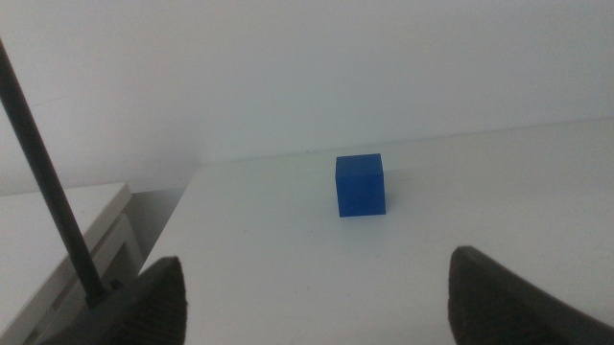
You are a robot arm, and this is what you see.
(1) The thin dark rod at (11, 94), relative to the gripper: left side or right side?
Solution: Left.
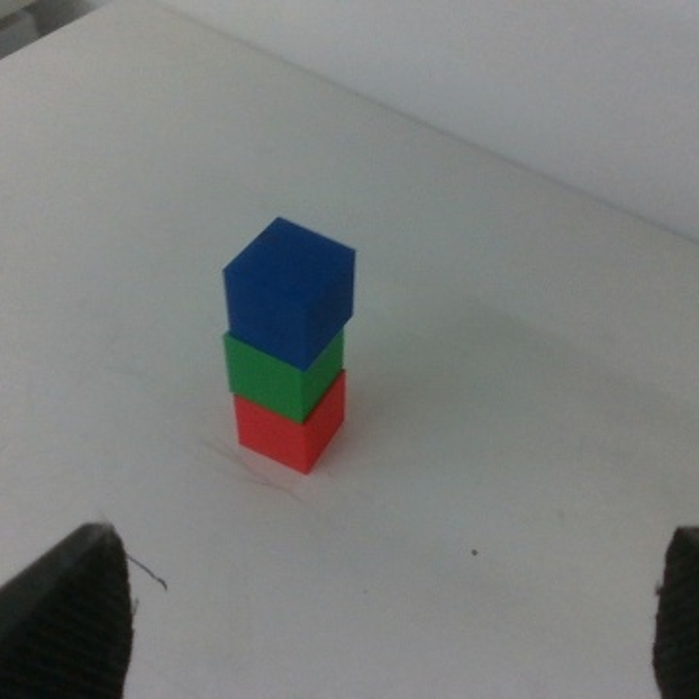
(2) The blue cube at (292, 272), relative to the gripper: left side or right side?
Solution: Left.
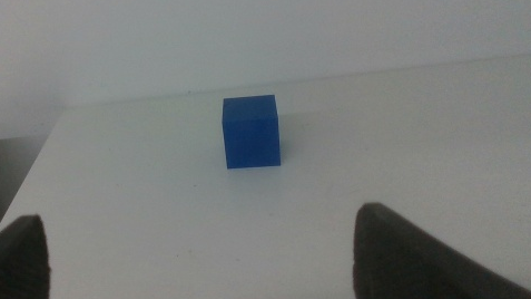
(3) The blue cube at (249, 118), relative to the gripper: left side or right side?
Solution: Right.
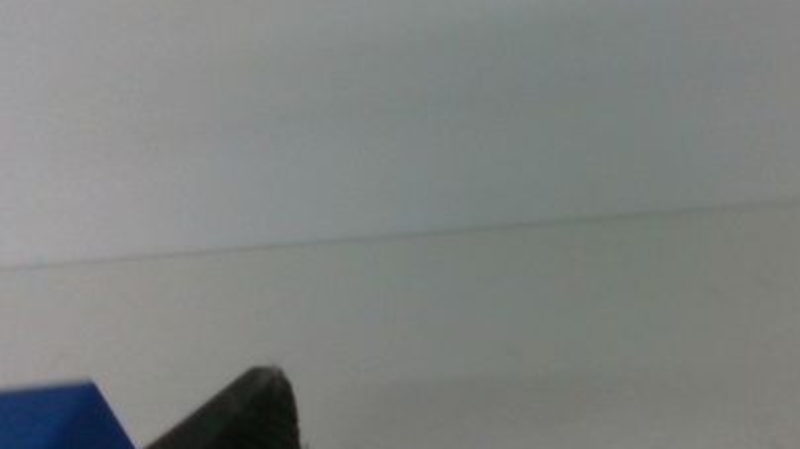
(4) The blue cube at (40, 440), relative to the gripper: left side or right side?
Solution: Left.
